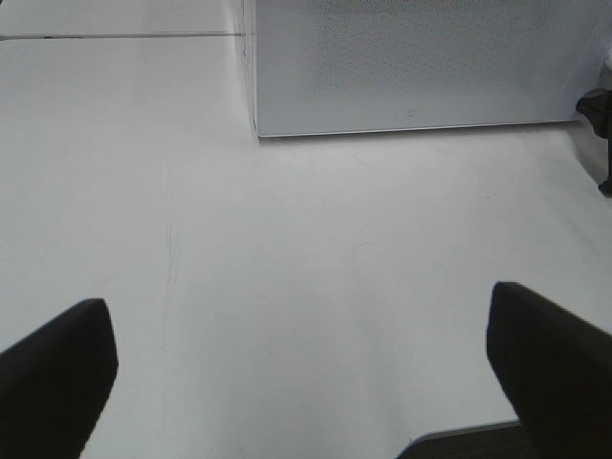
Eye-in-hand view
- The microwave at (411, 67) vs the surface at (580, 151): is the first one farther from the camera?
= No
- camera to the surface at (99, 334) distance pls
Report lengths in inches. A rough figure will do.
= 4
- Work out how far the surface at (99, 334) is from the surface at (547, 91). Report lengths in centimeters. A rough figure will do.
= 57
